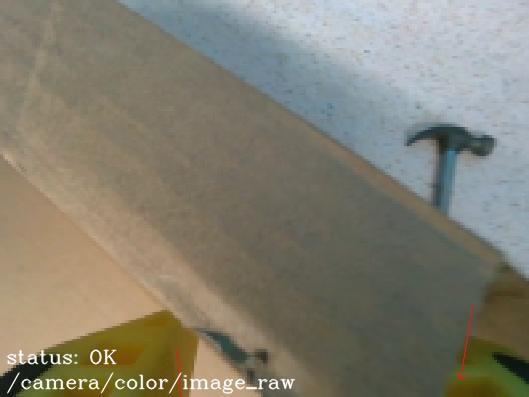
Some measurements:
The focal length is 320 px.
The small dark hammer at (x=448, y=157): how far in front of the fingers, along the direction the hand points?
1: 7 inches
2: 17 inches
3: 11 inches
1
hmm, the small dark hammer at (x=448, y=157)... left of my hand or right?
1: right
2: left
1
